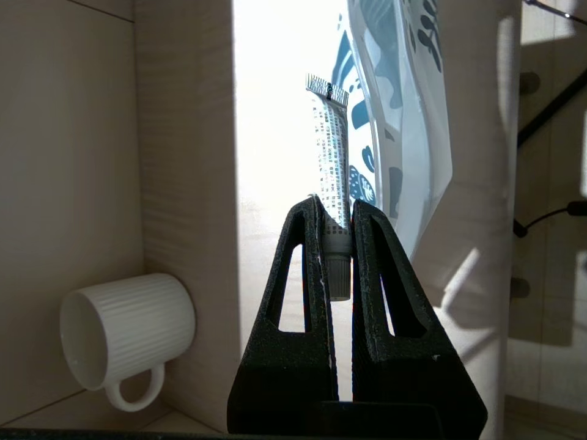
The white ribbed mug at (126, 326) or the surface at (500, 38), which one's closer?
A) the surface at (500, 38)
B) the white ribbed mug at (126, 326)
A
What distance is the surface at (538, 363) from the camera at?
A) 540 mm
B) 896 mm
B
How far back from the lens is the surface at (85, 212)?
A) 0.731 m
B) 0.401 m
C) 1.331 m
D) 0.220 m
B
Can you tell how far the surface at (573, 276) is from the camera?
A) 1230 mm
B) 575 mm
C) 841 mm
C
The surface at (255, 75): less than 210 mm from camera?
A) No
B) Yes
A
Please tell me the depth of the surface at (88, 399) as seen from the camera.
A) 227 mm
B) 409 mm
B
